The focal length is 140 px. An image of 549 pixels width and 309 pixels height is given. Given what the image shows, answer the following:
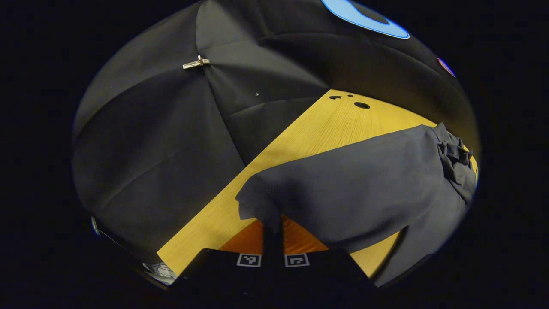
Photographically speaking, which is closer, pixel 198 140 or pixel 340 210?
pixel 340 210

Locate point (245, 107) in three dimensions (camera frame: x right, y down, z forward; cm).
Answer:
(-11.2, -23.2, 51.3)

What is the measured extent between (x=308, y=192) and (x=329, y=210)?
0.123 feet

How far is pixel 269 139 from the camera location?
0.611 m

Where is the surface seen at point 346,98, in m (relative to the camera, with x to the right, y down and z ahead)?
(0.250, -0.230, 0.386)

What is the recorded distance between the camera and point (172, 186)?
424 mm

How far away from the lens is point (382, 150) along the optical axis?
18.1 cm

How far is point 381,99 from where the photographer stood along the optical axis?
0.351m

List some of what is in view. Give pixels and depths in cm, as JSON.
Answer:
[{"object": "table", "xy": [300, 137], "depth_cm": 26.0}, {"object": "sleeve", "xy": [343, 189], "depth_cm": 15.3}]

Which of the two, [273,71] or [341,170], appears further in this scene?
[273,71]

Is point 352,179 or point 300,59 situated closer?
point 352,179

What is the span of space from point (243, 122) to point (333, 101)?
35.7 centimetres

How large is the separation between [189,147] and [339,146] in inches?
18.96

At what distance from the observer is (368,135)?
0.761ft

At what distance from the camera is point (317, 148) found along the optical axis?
0.748 ft

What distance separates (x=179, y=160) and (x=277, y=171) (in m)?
0.431

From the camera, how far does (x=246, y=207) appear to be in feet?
0.490

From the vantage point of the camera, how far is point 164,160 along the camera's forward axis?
0.383 m
